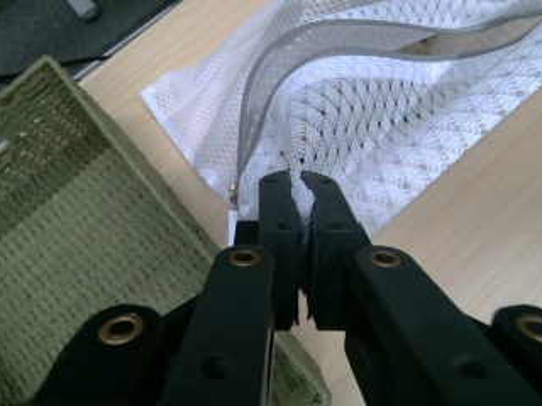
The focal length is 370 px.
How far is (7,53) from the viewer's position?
127.8 centimetres

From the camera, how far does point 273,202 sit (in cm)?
10.2

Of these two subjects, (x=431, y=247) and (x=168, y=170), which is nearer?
(x=431, y=247)

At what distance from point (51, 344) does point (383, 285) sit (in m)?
0.427

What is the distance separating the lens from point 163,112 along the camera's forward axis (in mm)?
434

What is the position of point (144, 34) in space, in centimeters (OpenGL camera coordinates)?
(-16.2, 21.6, -46.9)

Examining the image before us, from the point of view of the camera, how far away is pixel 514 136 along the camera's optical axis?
39.0 cm

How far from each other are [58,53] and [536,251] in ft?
4.770

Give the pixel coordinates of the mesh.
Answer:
[351,109]

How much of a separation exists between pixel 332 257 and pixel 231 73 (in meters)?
0.377

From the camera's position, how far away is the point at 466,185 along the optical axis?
0.381 m

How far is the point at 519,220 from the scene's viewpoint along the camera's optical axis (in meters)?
0.368

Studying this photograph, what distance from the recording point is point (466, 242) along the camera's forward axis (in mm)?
367

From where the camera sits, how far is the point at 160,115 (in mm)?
433

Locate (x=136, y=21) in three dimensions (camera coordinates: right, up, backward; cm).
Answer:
(-46.4, 62.8, -126.1)

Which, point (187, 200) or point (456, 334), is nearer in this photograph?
point (456, 334)

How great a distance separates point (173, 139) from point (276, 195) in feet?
1.119

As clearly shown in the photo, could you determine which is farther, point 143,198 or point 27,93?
point 143,198
